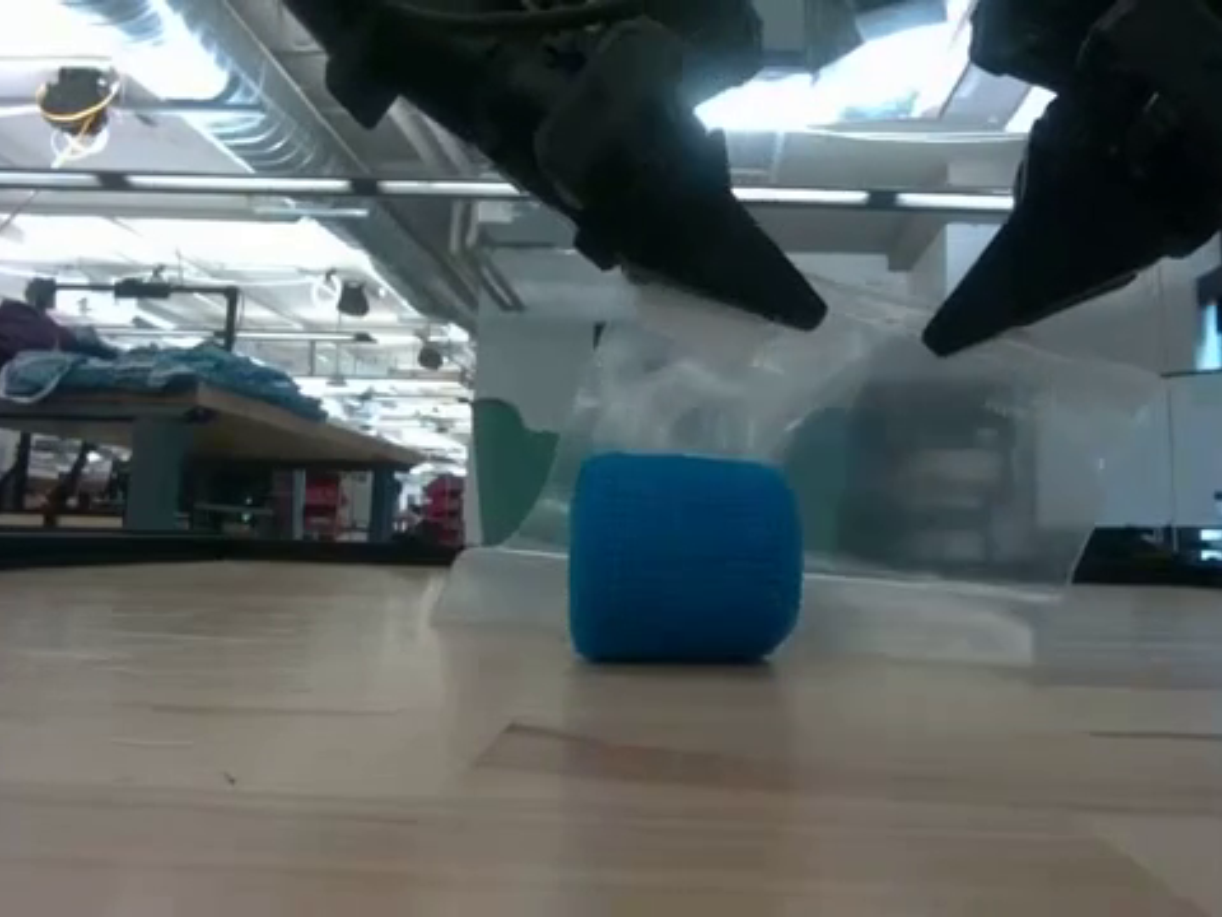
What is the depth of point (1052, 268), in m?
0.278
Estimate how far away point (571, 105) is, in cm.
24.3
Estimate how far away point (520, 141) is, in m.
0.317
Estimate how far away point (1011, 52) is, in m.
0.304
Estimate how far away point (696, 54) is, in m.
0.250
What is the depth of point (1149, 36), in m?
0.203
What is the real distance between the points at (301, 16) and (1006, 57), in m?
0.284
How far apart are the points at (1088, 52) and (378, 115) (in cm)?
27.5
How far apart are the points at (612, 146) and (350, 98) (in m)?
0.155
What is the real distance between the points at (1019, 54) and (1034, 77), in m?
0.016
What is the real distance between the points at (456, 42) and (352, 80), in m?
0.048
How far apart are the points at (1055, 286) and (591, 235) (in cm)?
17.8
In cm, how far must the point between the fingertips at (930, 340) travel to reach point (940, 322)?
1.1
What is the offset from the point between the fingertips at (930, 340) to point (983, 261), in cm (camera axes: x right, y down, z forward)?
1.2, -2.4, -2.2
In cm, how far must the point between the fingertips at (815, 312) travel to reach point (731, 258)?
4.0
